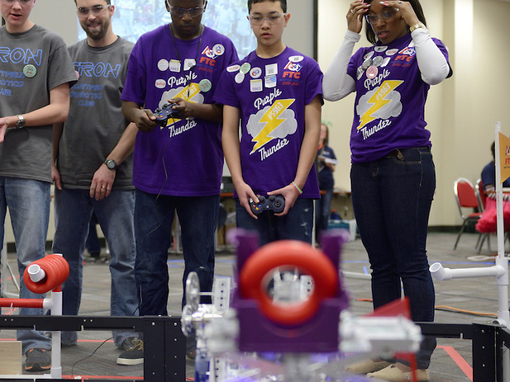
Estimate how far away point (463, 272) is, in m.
1.987
